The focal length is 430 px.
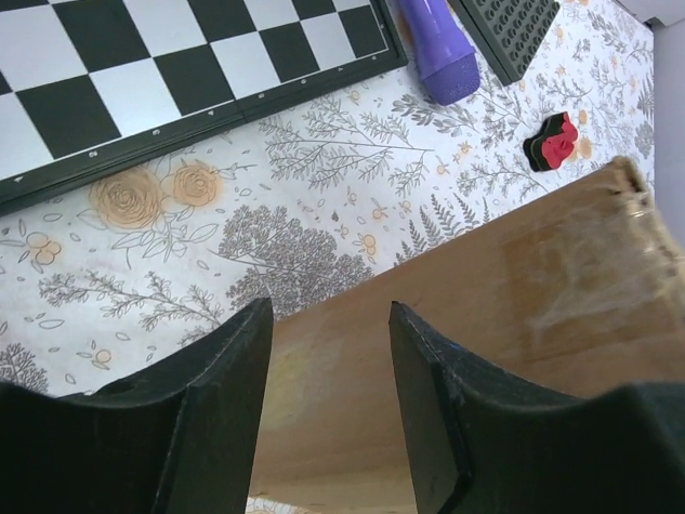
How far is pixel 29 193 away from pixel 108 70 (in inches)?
3.02

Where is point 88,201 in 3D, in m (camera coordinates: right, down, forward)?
(-0.143, -0.031, 0.234)

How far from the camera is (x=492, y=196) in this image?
1.419 feet

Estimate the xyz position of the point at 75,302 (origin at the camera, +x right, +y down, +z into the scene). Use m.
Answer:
(-0.147, 0.025, 0.229)

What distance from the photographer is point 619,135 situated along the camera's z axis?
23.43 inches

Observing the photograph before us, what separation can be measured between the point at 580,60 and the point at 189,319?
568 millimetres

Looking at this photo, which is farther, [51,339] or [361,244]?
[361,244]

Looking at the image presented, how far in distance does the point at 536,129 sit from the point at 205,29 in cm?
37.8

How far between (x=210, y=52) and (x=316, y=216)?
12.8 centimetres

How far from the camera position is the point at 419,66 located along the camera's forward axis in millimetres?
365

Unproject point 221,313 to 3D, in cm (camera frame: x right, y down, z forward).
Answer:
(-7.9, 3.7, 27.4)

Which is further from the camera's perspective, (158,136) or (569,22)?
(569,22)

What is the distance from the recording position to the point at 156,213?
0.254 metres

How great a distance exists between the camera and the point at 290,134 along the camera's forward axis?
30.7cm

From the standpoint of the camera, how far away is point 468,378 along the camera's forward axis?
82mm

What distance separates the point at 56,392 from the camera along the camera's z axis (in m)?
0.222

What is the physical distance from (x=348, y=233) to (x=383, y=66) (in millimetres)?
133

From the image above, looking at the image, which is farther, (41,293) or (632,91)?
(632,91)

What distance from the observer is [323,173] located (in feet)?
1.053

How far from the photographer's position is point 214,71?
0.256m

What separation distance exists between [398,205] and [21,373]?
0.921 ft

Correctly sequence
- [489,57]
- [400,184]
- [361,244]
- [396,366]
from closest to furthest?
[396,366], [361,244], [400,184], [489,57]

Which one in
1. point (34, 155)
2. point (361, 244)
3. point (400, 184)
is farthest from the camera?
point (400, 184)
